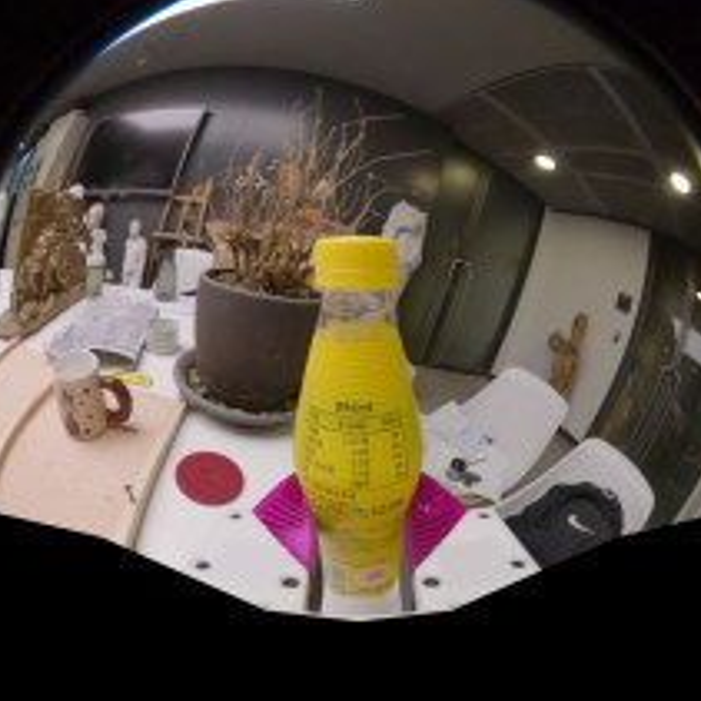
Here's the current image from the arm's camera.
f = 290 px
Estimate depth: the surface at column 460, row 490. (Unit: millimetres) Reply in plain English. Seen from the camera, the surface at column 460, row 490 lies at a depth of 783 mm.
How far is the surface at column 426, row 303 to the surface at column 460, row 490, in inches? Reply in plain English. The vector from the surface at column 426, row 303 to the surface at column 460, row 490 has a length of 104.0 in.
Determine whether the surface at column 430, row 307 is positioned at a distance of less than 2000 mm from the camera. Nope.
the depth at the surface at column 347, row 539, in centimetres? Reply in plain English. The z-distance from the camera to the surface at column 347, row 539 is 10.6 cm.
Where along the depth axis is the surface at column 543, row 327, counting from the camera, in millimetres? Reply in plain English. Along the camera's viewing axis, the surface at column 543, row 327 is 3101 mm out.
